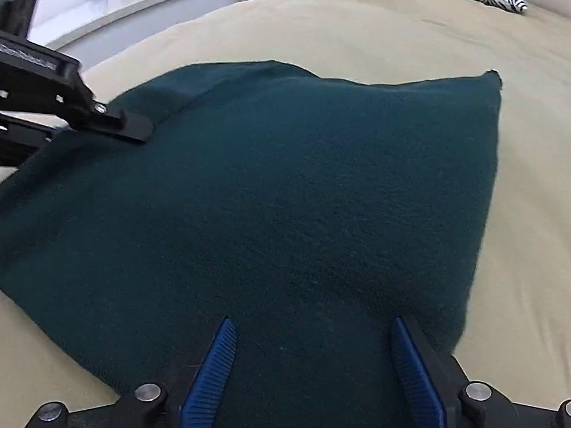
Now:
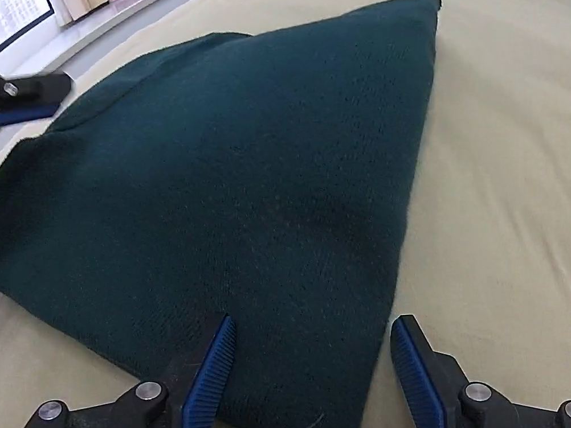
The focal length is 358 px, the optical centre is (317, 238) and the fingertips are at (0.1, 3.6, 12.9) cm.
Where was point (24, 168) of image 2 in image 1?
[60, 165]
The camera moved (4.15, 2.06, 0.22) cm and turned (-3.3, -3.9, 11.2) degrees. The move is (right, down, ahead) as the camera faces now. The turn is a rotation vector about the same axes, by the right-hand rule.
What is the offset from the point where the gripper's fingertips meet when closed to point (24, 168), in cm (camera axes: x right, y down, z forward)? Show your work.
Same point in image 1: (60, 165)
Lens distortion: too large to triangulate
Depth by eye ≈ 17.8 cm
Right of the camera ≈ -19.8 cm
Down from the camera ≈ -4.7 cm
From the fingertips = (right, down, depth) − fingertips = (-19.8, -4.7, 17.8) − (0.1, 3.6, 12.9) = (-19.9, -8.3, 4.9) cm
Would closing now pinch that exact spot? no
